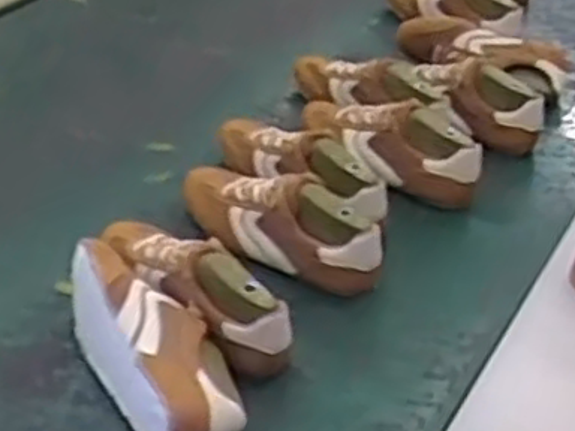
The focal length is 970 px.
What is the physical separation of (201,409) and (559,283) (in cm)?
36.3

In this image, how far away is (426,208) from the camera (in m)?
1.081

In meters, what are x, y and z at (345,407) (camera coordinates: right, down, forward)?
(0.050, 0.167, 0.840)

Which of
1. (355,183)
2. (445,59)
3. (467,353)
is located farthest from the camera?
(445,59)

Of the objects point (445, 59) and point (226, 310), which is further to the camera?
point (445, 59)

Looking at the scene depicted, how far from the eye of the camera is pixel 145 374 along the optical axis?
79.3 cm

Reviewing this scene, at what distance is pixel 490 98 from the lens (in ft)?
3.838

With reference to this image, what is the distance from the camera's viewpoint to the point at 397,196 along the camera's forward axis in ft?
3.540

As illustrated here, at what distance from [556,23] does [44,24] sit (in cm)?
78.6

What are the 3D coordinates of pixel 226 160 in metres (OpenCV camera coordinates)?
(-0.070, -0.063, 1.124)

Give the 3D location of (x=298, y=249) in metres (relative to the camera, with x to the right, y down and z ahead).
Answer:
(0.011, 0.034, 0.966)

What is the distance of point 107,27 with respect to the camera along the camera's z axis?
1415 millimetres

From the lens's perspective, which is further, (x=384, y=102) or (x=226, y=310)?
(x=384, y=102)

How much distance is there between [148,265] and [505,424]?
0.359m

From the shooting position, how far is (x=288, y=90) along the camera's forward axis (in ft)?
4.329

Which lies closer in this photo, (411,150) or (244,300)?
(244,300)

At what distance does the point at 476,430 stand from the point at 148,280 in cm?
32.7

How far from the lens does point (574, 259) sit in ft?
3.070

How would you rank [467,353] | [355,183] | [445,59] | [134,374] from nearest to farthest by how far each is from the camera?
[134,374], [467,353], [355,183], [445,59]

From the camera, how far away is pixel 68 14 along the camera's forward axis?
1412 mm

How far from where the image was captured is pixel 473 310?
943 mm

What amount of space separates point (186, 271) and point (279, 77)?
1.708ft

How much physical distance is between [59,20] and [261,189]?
55.3 centimetres
